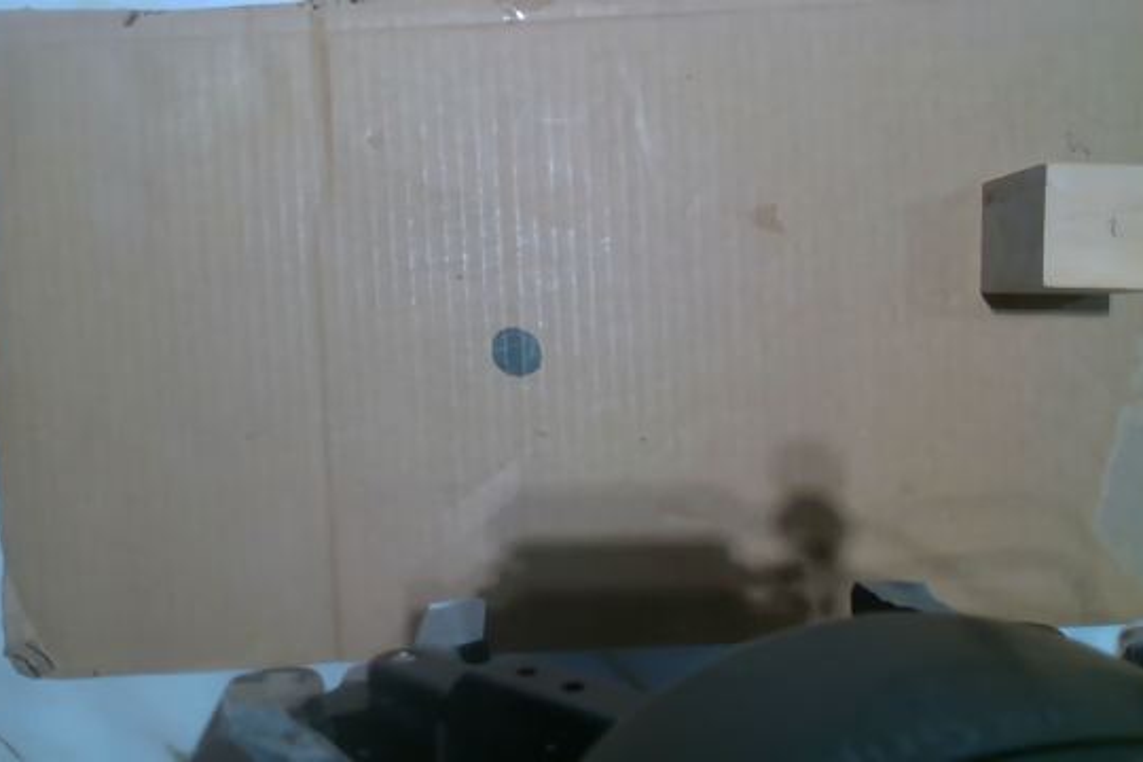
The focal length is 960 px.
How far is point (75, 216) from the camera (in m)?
0.418
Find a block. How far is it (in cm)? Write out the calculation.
Position in the image: (1067, 212)
Endpoints: (1071, 164), (1071, 293)
Apparent size = 293 - 164 = 129 px
Actual size: about 4.9 cm
Depth = focal length * actual size / apparent size = 960 * 4.9 / 129 = 36.5 cm
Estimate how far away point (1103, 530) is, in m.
0.423
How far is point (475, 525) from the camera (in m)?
0.423
